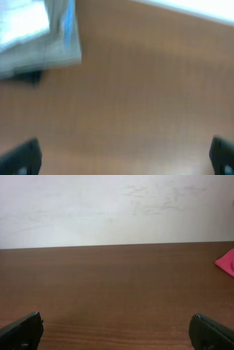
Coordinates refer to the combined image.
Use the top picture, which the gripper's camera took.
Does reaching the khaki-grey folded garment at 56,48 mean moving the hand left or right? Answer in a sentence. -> That's left.
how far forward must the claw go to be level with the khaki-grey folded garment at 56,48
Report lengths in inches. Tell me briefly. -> The khaki-grey folded garment at 56,48: 11.6 in.
